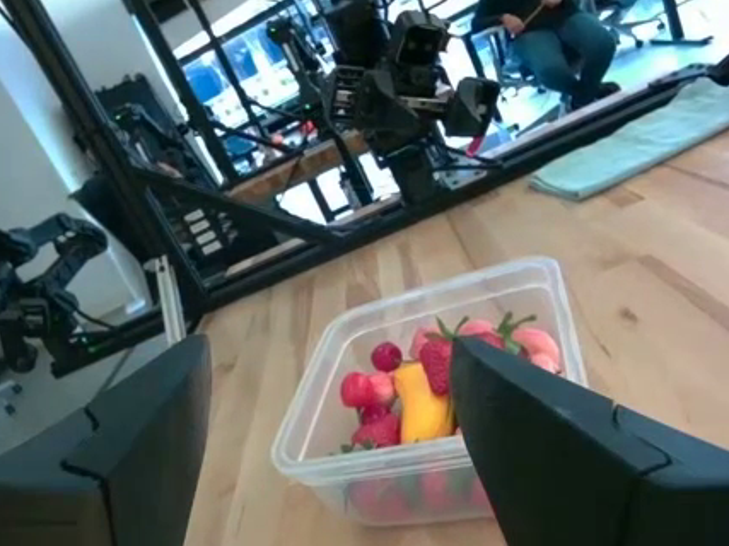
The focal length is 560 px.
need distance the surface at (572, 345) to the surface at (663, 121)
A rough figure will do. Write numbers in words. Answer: forty-eight centimetres
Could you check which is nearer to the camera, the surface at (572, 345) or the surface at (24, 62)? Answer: the surface at (572, 345)
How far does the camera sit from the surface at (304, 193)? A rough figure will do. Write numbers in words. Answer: one hundred eighty-four centimetres
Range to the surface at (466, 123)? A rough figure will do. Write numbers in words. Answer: fifty-seven centimetres
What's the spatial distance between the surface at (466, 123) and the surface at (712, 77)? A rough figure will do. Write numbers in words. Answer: thirty-five centimetres
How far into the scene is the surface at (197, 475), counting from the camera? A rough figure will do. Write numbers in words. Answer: nine centimetres
